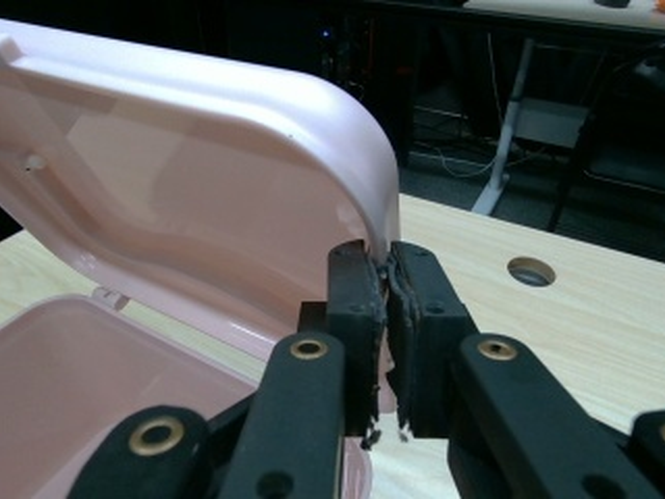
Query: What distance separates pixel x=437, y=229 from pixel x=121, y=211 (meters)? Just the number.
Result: 0.398
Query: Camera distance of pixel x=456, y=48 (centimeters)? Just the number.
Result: 189.5
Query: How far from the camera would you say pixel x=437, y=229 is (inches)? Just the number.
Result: 21.4
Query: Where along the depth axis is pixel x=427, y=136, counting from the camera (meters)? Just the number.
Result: 2.212
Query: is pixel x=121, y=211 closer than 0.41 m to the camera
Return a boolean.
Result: true
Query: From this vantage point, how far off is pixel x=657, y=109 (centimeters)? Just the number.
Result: 103.7
